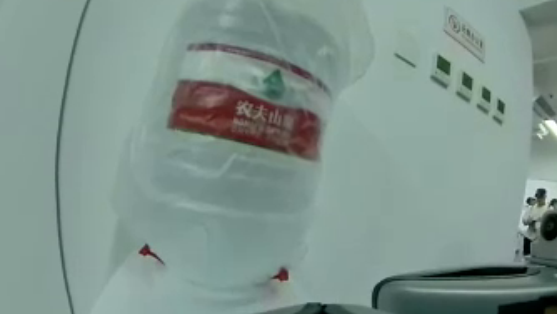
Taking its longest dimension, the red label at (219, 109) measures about seventeen centimetres.
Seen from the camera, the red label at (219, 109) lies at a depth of twenty-three centimetres.
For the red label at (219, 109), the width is five centimetres.
